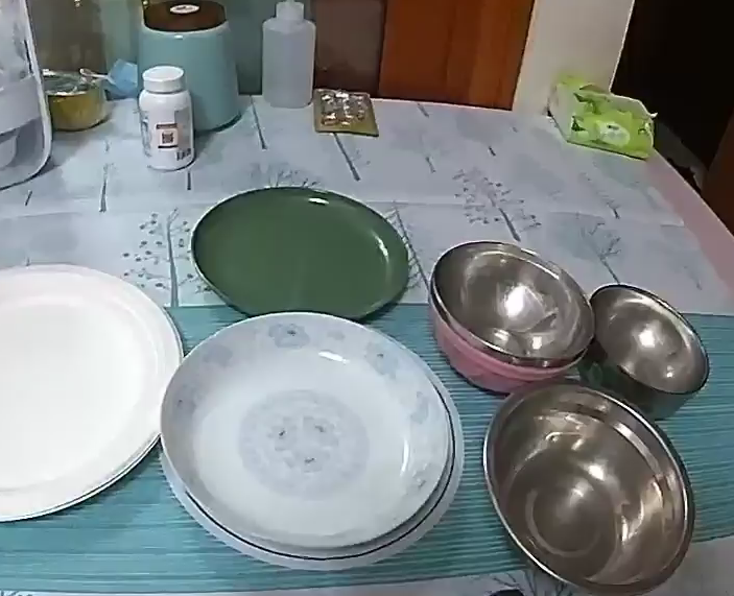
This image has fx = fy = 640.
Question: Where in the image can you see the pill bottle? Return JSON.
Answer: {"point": [165, 119]}

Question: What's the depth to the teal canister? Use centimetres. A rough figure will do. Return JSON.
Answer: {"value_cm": 62}

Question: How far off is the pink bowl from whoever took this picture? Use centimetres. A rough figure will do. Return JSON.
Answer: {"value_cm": 48}

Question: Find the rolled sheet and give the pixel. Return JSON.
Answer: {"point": null}

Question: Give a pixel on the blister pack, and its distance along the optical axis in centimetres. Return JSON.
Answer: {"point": [346, 111], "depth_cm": 76}

